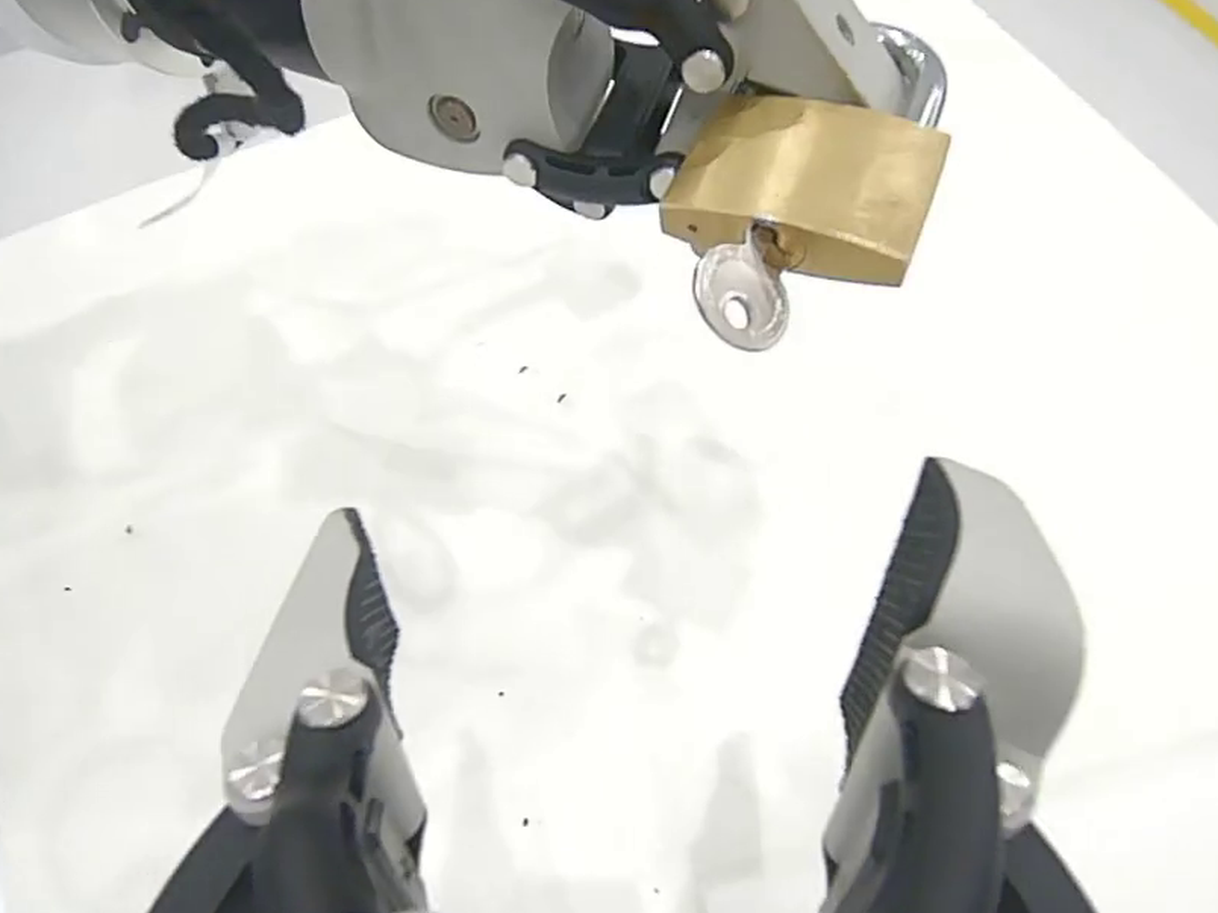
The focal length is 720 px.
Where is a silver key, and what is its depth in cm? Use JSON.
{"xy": [741, 300], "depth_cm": 13.2}
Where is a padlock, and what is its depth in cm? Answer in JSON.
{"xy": [811, 188], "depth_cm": 12.7}
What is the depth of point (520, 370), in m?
0.321
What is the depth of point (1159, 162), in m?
1.412
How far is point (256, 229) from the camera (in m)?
0.366
